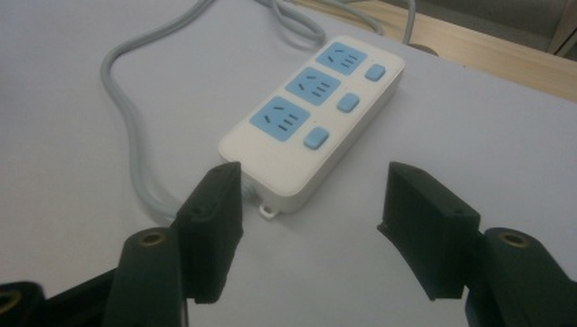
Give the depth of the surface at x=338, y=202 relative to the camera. 0.214 m.
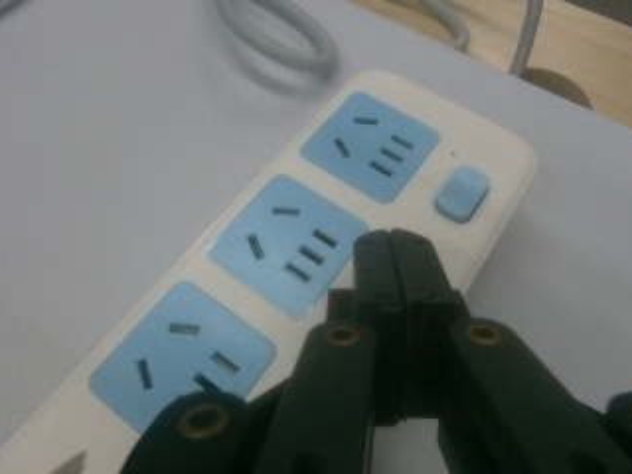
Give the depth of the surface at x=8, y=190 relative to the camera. 0.171 m.
